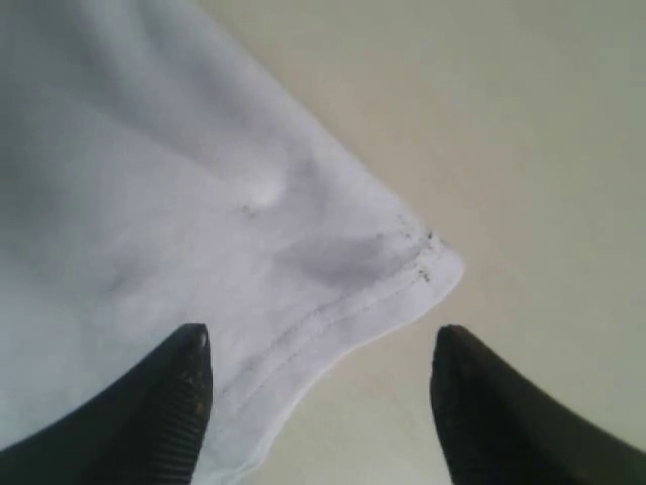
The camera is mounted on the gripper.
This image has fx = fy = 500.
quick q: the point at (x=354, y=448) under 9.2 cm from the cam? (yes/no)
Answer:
No.
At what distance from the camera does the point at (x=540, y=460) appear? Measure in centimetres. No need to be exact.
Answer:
7 cm.
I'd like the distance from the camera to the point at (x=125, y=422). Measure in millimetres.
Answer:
75 mm.
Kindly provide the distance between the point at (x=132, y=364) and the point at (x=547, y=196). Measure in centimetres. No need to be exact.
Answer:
19 cm.
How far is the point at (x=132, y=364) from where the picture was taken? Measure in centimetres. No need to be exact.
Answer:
16 cm.
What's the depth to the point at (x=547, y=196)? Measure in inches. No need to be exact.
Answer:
9 in.
